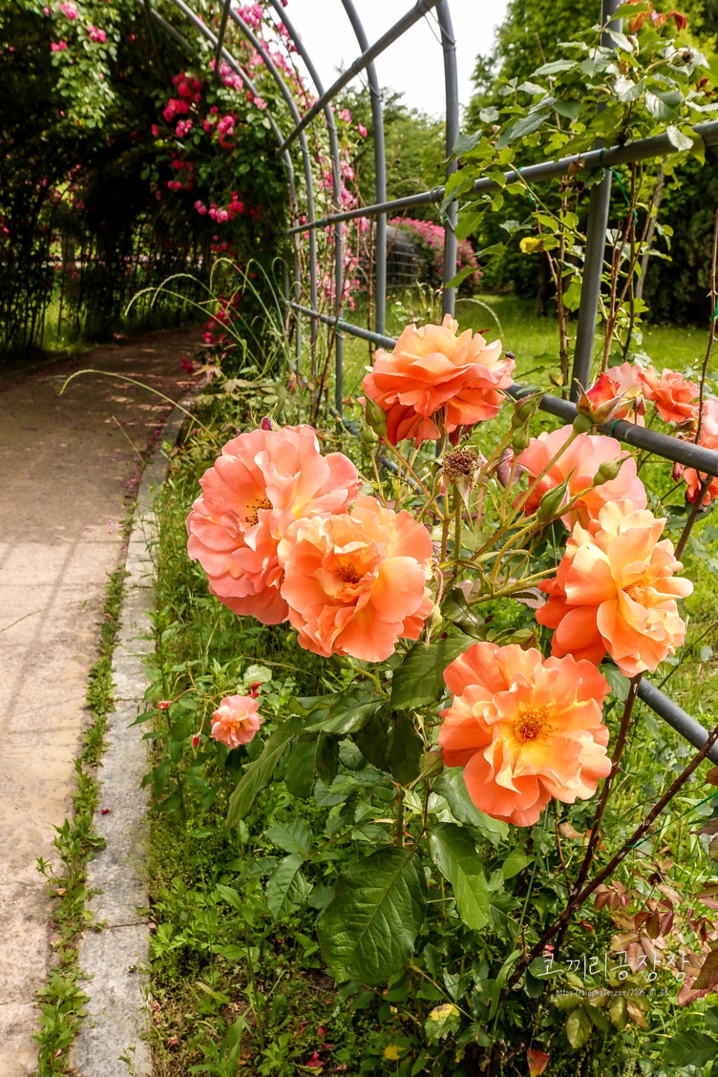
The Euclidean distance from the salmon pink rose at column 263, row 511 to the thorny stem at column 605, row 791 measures 356 millimetres.
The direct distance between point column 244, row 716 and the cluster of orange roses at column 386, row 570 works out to 502 millimetres.
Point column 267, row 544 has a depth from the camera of 502 millimetres.
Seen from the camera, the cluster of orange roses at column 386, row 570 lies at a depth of 486 millimetres.
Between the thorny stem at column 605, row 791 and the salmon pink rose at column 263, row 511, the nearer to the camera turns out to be the salmon pink rose.
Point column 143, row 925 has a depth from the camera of 1034 millimetres.
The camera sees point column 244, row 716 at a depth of 948 millimetres.
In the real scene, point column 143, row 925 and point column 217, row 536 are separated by 664 millimetres, point to point.
